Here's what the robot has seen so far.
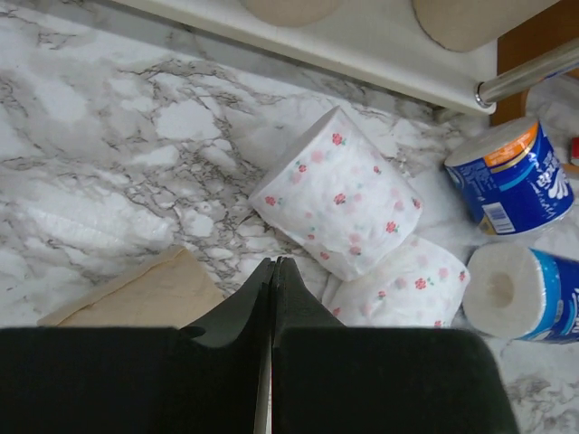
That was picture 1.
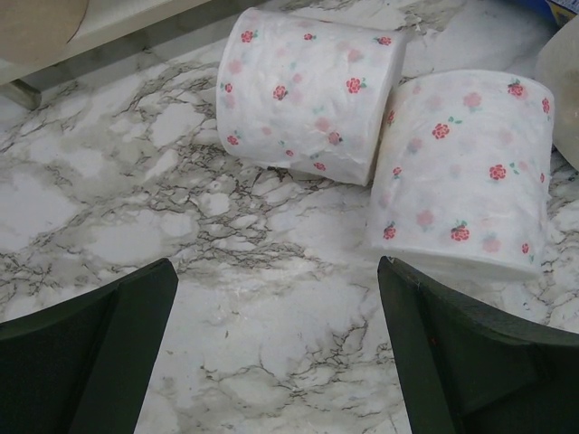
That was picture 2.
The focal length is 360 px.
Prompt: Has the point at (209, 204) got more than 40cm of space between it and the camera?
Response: nope

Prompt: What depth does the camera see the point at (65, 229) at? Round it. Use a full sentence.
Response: The estimated depth of the point at (65, 229) from the camera is 36cm.

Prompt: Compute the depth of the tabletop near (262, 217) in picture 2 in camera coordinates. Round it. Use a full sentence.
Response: The distance between the lens and the tabletop near (262, 217) in picture 2 is 32cm.

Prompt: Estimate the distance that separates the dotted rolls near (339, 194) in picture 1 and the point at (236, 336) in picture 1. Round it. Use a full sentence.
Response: The Euclidean distance from the dotted rolls near (339, 194) in picture 1 to the point at (236, 336) in picture 1 measures 22cm.

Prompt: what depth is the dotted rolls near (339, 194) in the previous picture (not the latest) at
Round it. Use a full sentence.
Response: Relative to the camera, the dotted rolls near (339, 194) in the previous picture (not the latest) sits at a depth of 28cm.

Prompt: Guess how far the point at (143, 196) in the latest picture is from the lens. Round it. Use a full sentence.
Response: From where the picture was taken, the point at (143, 196) in the latest picture is about 35cm away.

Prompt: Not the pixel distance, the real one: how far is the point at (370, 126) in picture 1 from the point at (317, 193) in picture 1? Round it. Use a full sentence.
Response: The 3D distance between the point at (370, 126) in picture 1 and the point at (317, 193) in picture 1 comes to 18cm.

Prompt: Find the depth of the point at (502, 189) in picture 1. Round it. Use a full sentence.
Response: From the lens, the point at (502, 189) in picture 1 is about 38cm away.

